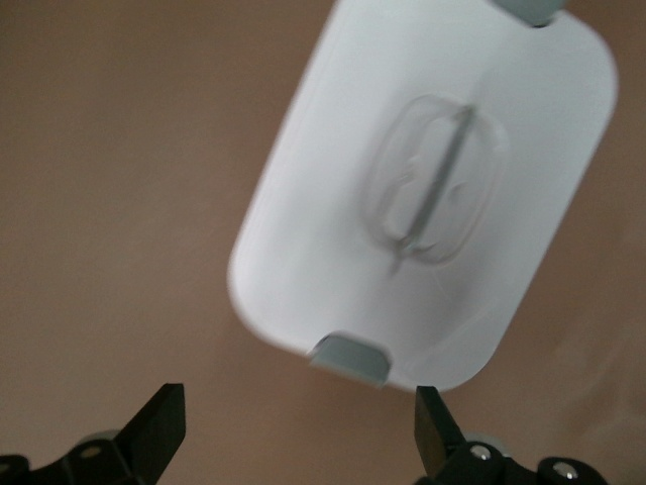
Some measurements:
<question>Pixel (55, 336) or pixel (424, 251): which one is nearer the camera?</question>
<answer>pixel (424, 251)</answer>
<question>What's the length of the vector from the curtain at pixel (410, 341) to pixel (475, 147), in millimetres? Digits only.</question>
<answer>Curtain not found</answer>
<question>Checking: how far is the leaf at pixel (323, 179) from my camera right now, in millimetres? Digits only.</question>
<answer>No leaf in this image</answer>
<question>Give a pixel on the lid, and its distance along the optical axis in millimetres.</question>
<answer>(424, 193), 314 mm</answer>
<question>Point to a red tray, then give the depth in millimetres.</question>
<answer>Not in this picture</answer>
